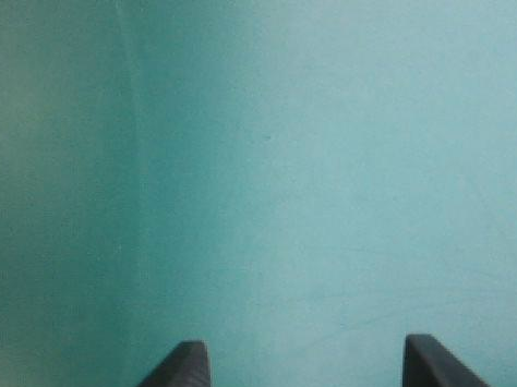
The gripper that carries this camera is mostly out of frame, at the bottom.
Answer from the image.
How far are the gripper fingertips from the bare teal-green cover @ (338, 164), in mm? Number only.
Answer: 249
